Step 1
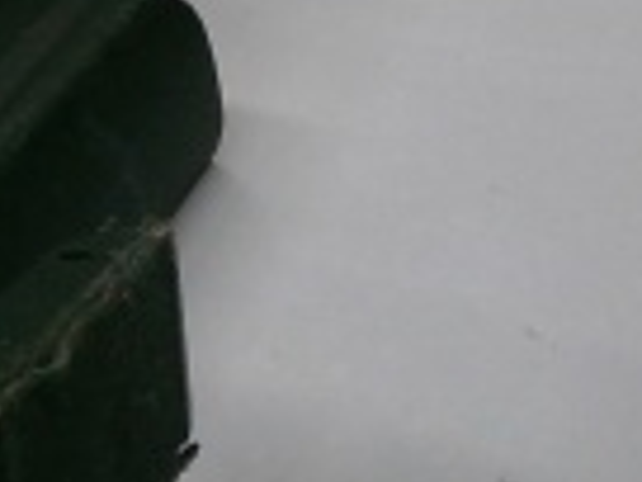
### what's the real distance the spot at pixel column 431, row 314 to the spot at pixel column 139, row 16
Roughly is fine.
From the spot at pixel column 431, row 314 to the spot at pixel column 139, row 16 it is 6 cm.

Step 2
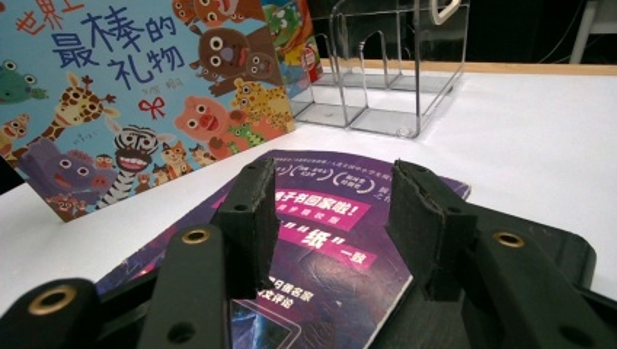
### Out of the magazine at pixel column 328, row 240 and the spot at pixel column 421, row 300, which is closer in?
Between the magazine at pixel column 328, row 240 and the spot at pixel column 421, row 300, the one closer to the camera is the spot at pixel column 421, row 300.

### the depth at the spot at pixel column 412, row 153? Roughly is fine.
The spot at pixel column 412, row 153 sits 29 cm from the camera.

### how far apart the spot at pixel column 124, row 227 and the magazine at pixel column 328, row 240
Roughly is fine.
The magazine at pixel column 328, row 240 lies at a distance from the spot at pixel column 124, row 227 of about 22 cm.

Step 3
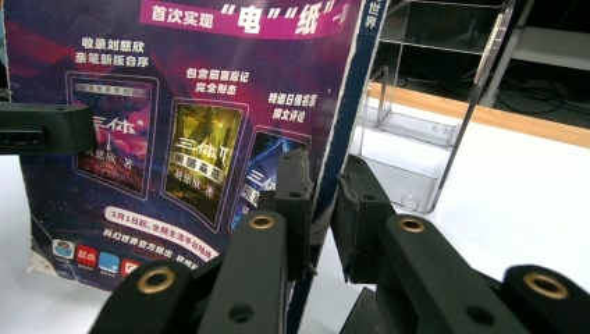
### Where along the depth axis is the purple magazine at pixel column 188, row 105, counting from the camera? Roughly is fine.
The distance between the lens and the purple magazine at pixel column 188, row 105 is 15 cm.

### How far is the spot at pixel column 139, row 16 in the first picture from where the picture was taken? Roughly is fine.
The camera sees the spot at pixel column 139, row 16 in the first picture at a depth of 15 cm.

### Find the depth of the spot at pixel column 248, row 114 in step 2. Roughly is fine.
Seen from the camera, the spot at pixel column 248, row 114 in step 2 lies at a depth of 34 cm.

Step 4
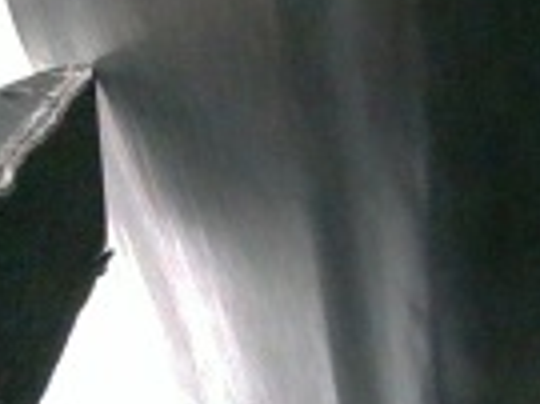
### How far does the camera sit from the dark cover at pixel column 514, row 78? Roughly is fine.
In camera coordinates, the dark cover at pixel column 514, row 78 has a depth of 4 cm.

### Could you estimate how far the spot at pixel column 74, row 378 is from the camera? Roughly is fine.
From the viewpoint of this photo, the spot at pixel column 74, row 378 is 27 cm away.

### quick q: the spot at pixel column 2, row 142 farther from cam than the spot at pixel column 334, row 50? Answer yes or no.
Yes.

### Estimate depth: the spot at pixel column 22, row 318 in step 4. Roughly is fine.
The spot at pixel column 22, row 318 in step 4 appears at a camera distance of 8 cm.

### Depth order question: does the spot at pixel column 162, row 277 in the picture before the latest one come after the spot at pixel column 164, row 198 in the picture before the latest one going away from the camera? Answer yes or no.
No.

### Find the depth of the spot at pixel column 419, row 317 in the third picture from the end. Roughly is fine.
The photo places the spot at pixel column 419, row 317 in the third picture from the end at a depth of 13 cm.

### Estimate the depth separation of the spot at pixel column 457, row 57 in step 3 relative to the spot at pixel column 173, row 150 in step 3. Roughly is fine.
The additional distance from the camera to the spot at pixel column 457, row 57 in step 3, beyond the spot at pixel column 173, row 150 in step 3, is 131 cm.

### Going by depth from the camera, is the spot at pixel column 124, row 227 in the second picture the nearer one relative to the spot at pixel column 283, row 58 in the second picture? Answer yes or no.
Yes.

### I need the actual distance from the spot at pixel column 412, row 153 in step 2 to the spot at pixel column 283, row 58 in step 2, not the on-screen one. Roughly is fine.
The distance of the spot at pixel column 412, row 153 in step 2 from the spot at pixel column 283, row 58 in step 2 is about 23 cm.

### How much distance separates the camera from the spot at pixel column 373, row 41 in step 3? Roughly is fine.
The distance from the camera to the spot at pixel column 373, row 41 in step 3 comes out to 8 cm.

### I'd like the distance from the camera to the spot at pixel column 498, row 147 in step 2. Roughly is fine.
The estimated depth of the spot at pixel column 498, row 147 in step 2 from the camera is 27 cm.

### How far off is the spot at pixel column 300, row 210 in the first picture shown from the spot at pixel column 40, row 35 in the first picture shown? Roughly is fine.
A straight line from the spot at pixel column 40, row 35 in the first picture shown to the spot at pixel column 300, row 210 in the first picture shown would be 5 cm long.

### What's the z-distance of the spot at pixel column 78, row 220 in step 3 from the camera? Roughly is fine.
In camera coordinates, the spot at pixel column 78, row 220 in step 3 has a depth of 18 cm.

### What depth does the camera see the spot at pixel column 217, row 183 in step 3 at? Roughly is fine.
As far as I can tell, the spot at pixel column 217, row 183 in step 3 is 15 cm from the camera.

